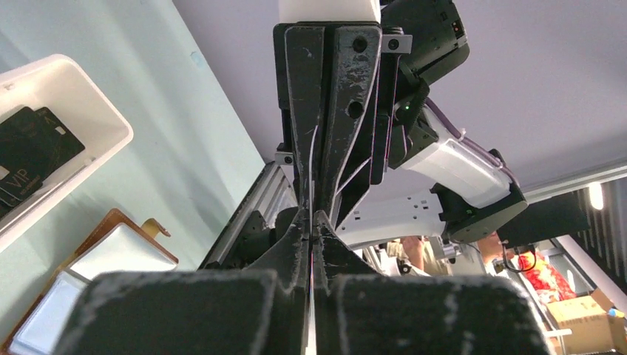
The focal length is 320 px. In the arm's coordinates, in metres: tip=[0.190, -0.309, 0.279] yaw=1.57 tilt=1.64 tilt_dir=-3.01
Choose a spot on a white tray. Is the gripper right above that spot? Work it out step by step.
White tray: at (51, 84)
Going straight down, the gripper lands: left of the image
Offset right in the image ≈ -0.100 m (measured parallel to the ground, though from here the point appears right of the landing spot)
Offset up in the image ≈ 0.193 m
Image right, in the arm's axes = (cos(yaw), sin(yaw)) = (cos(1.57), sin(1.57)) = (0.001, 1.000)
Image up, in the arm's axes = (-sin(yaw), cos(yaw)) = (-1.000, 0.001)
Move = offset right × image right + offset up × image up = -0.100 × (0.001, 1.000) + 0.193 × (-1.000, 0.001) = (-0.193, -0.100) m
New position = tip + move = (0.190, -0.309) + (-0.193, -0.100) = (-0.003, -0.409) m
Distance to move = √((-0.193)² + (-0.100)²) = 0.217 m
Lined up (within 0.02 m)? 0.217 ≥ 0.02, so no
